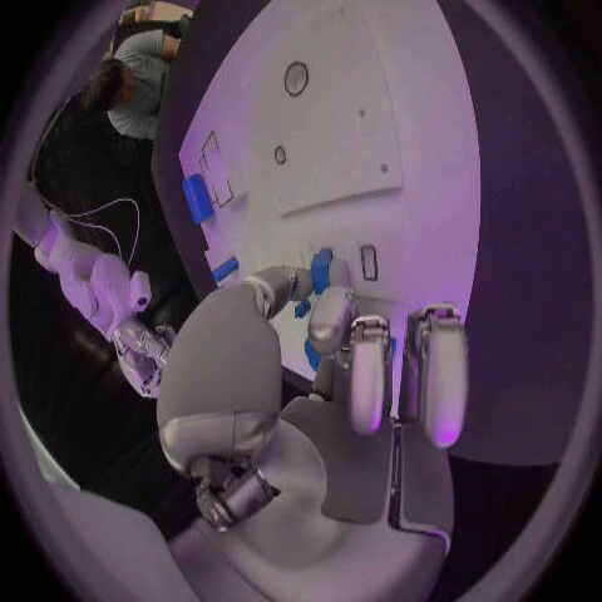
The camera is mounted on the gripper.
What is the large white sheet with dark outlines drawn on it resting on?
The white sheet is lying on the table.
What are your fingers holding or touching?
Apparently a blue object
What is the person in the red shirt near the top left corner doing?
The person's shirt looks grey rather than red, and what they are doing isn't clear.
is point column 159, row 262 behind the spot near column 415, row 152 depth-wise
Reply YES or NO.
YES
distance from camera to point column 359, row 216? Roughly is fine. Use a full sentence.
From the look of it, point column 359, row 216 is 12 cm from the camera.
